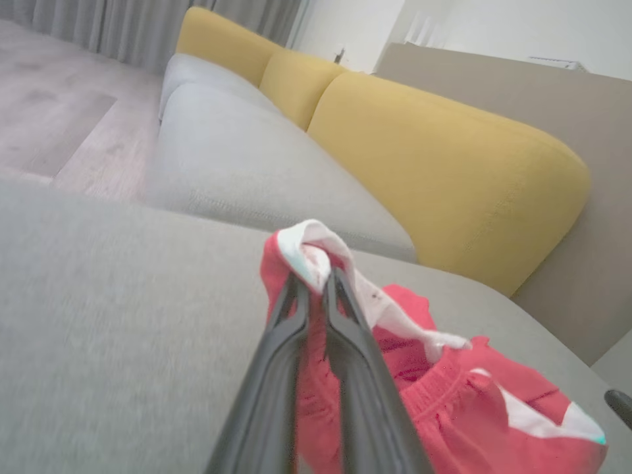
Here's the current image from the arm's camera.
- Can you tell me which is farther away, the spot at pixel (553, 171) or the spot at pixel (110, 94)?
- the spot at pixel (110, 94)
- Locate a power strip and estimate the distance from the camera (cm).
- not visible
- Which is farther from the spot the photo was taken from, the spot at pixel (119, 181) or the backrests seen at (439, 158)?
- the spot at pixel (119, 181)
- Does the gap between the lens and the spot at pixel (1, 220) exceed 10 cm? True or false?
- true
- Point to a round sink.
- not visible
